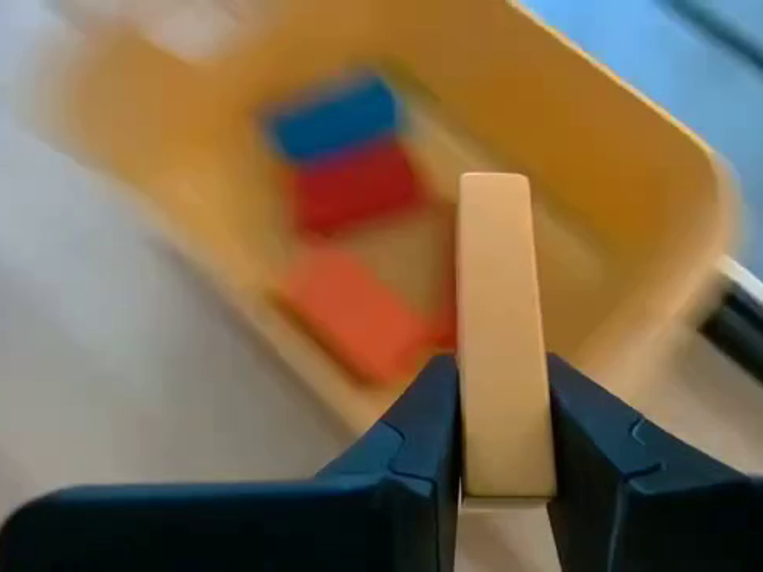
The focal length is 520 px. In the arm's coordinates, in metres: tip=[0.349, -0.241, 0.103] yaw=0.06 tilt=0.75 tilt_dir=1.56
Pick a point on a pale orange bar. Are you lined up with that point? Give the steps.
Pale orange bar: at (501, 302)
Spot straight below the gripper: (501, 375)
Offset right in the picture ≈ -0.002 m
Offset up in the picture ≈ 0.010 m
Picture right, in the arm's axes = (cos(yaw), sin(yaw)) = (cos(0.06), sin(0.06)) = (0.998, 0.060)
Picture up, in the arm's axes = (-sin(yaw), cos(yaw)) = (-0.060, 0.998)
Move = offset right · picture right + offset up · picture up = -0.002 · (0.998, 0.060) + 0.010 · (-0.060, 0.998) = (-0.003, 0.010) m
Goal = tip + move = (0.349, -0.241) + (-0.003, 0.010) = (0.346, -0.231) m
Length of the move = √((-0.003)² + 0.010²) = 0.010 m
Lined up (within 0.02 m)? 0.010 < 0.02, so yes
